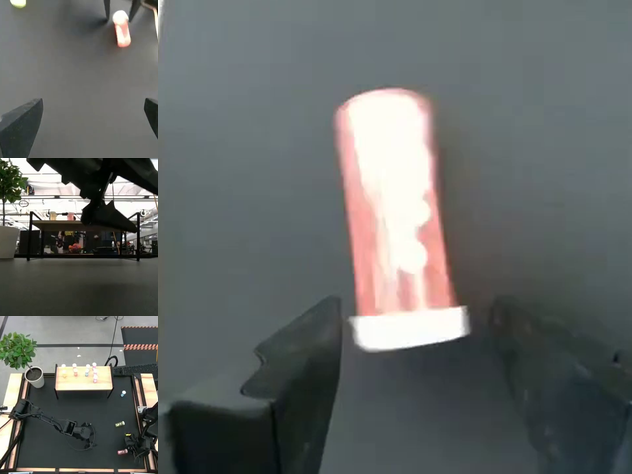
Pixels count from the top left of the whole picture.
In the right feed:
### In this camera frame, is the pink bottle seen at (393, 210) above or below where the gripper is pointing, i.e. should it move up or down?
up

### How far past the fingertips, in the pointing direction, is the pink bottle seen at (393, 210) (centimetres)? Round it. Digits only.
1

